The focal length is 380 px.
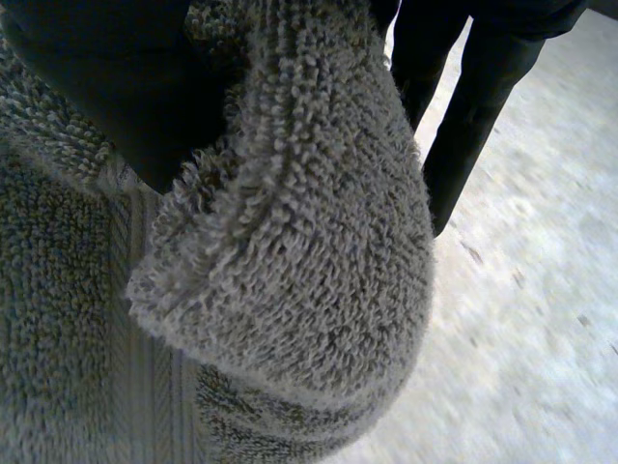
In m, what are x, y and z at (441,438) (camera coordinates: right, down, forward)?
(0.159, 0.244, 0.439)

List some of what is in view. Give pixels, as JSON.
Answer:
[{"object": "grey terry towel", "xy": [310, 260]}]

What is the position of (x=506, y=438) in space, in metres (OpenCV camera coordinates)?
(0.238, 0.249, 0.447)

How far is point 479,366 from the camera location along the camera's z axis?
492 millimetres

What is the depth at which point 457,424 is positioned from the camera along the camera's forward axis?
17.69 inches

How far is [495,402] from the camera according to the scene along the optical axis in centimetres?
46.9

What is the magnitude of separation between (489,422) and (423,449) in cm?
9.2

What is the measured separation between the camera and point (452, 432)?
0.444 m

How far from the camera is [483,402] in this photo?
46.7 centimetres

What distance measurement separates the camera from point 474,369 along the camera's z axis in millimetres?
489

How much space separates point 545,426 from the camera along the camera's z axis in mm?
460

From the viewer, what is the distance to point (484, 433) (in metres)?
0.448
